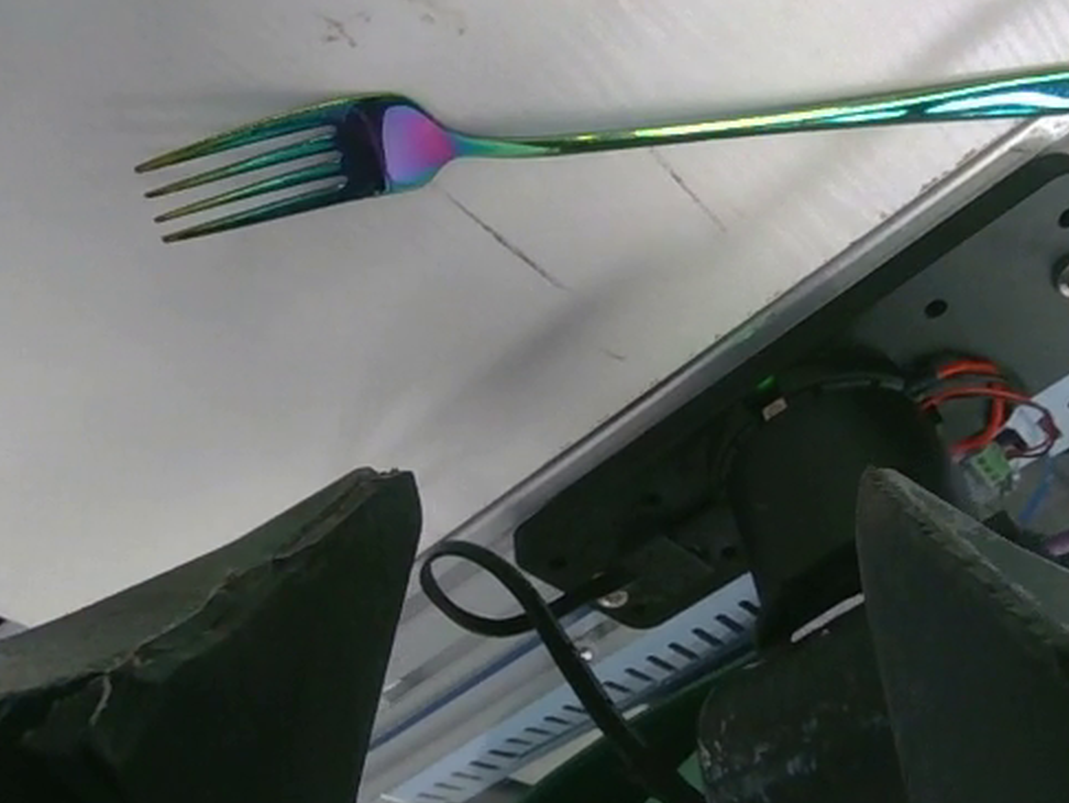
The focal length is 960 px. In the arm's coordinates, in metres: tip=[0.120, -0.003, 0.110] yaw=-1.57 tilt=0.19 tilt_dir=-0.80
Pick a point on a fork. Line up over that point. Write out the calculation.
Fork: pixel (370, 150)
Spot straight below the gripper: (576, 167)
Offset right in the picture ≈ -0.044 m
Offset up in the picture ≈ 0.010 m
Picture right, in the arm's axes = (cos(yaw), sin(yaw)) = (cos(-1.57), sin(-1.57)) = (0.001, -1.000)
Picture up, in the arm's axes = (-sin(yaw), cos(yaw)) = (1.000, 0.001)
Move = offset right × picture right + offset up × picture up = -0.044 × (0.001, -1.000) + 0.010 × (1.000, 0.001) = (0.010, 0.044) m
Goal = tip + move = (0.120, -0.003) + (0.010, 0.044) = (0.130, 0.041) m
Length of the move = √(0.010² + 0.044²) = 0.045 m
Lined up before moving (within 0.02 m)? 0.045 ≥ 0.02, so no
